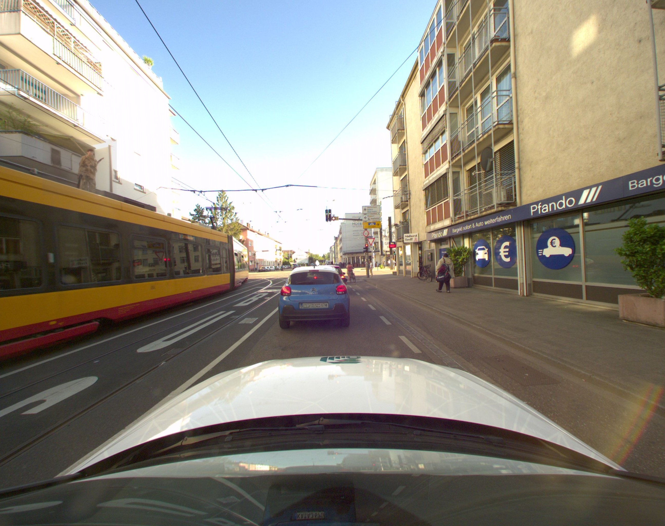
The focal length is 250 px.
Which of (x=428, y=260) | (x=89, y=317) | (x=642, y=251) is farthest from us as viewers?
(x=428, y=260)

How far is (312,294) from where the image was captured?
570 cm

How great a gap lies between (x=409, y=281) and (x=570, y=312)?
10.0m

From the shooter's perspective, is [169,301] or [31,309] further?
[169,301]

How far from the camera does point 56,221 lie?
4758mm

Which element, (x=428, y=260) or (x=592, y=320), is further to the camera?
(x=428, y=260)

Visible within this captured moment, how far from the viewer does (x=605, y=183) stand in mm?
5363

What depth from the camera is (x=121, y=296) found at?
6195mm

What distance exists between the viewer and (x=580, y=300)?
6.55m

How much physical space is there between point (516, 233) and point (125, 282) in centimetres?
1167

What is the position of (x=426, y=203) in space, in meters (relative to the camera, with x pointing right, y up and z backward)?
(5.22, 3.35, -14.59)

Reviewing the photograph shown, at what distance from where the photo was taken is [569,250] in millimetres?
6827

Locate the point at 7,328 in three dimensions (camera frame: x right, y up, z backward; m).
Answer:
(-5.25, -1.06, -3.96)

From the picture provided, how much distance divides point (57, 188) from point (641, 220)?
464 inches

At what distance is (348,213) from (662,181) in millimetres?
70895

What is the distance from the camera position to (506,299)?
7.77m

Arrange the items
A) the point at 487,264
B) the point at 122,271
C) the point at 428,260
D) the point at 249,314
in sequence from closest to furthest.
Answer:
1. the point at 122,271
2. the point at 249,314
3. the point at 487,264
4. the point at 428,260

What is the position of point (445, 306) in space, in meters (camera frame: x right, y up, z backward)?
(3.27, -1.32, -7.53)

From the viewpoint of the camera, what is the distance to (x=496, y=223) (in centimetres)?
881

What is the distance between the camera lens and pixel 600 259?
6.10m

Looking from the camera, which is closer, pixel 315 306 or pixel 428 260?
pixel 315 306

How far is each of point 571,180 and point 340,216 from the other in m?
18.0

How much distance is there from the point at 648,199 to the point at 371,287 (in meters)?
11.1
